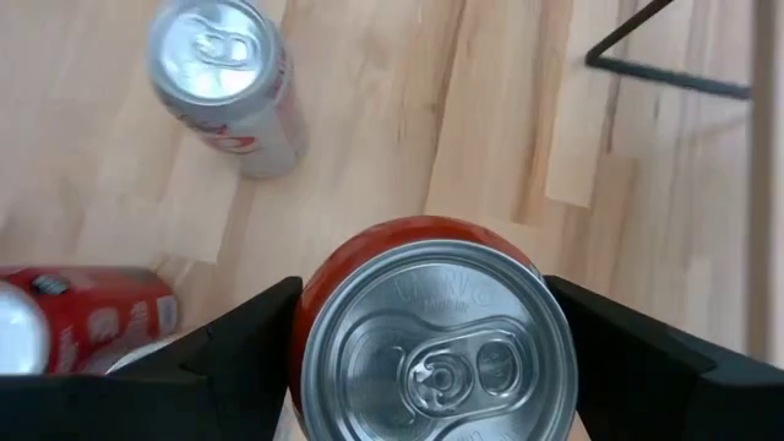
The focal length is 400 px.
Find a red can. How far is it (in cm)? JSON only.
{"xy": [82, 312], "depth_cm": 16.8}
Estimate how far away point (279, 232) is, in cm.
28.7
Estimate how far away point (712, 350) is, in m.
0.07
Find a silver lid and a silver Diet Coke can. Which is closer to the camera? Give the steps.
Silver lid: at (439, 361), depth ≈ 7.7 cm
Silver Diet Coke can: at (218, 60), depth ≈ 17.1 cm
Compare the depths: 7.7 < 17.1
Closer: silver lid
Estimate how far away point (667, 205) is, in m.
0.34
